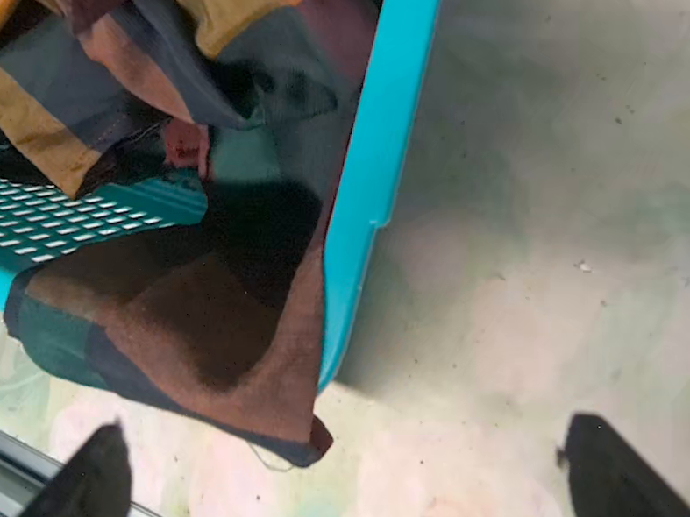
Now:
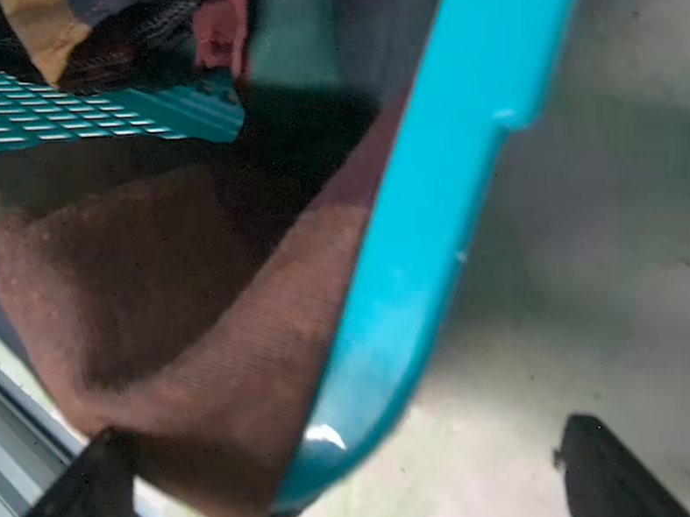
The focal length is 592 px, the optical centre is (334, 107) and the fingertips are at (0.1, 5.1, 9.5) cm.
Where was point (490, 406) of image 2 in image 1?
[391, 384]
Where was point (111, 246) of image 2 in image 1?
[185, 308]
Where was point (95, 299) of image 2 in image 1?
[190, 339]
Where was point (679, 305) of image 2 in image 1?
[497, 302]
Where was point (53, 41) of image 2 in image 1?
[68, 164]
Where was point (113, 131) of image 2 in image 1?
[122, 226]
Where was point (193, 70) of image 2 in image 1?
[162, 168]
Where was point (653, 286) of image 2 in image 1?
[482, 292]
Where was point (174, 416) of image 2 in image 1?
[258, 392]
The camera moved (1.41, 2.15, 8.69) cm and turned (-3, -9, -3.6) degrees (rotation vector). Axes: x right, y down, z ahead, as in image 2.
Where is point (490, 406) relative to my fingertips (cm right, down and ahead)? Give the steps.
Same point in image 1: (391, 384)
Lens distortion: small, but non-square pixels can throw off triangulation
Depth ~ 16.5 cm
Right of the camera ~ 4.3 cm
Down from the camera ~ 7.8 cm
From the fingertips = (right, down, depth) - fingertips = (4.3, 7.8, 16.5) - (0.1, 5.1, 9.5) = (4.2, 2.7, 7.0) cm
Between the fingers? no
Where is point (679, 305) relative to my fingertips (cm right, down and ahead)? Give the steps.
Same point in image 1: (497, 302)
Lens distortion: small
With the camera's turn undone = (497, 302) rotated by (3, 9, 3.6) degrees = (586, 291)
Shift in x = 586 - 679 = -93 px
Pixels from centre = 586 - 334 = 252 px
Depth = (focal length * move right - pixels from centre * move ahead) / shift = (592 * 1.41 - 252 * 8.69) / (-93) = (834.72 - 2189.88) / (-93) = -1355.16 / (-93) = 14.6 cm
Right of the camera ~ 8.5 cm
Down from the camera ~ 4.5 cm
From the fingertips = (right, down, depth) - fingertips = (8.5, 4.5, 14.6) - (0.1, 5.1, 9.5) = (8.4, -0.6, 5.1) cm
Between the fingers? no
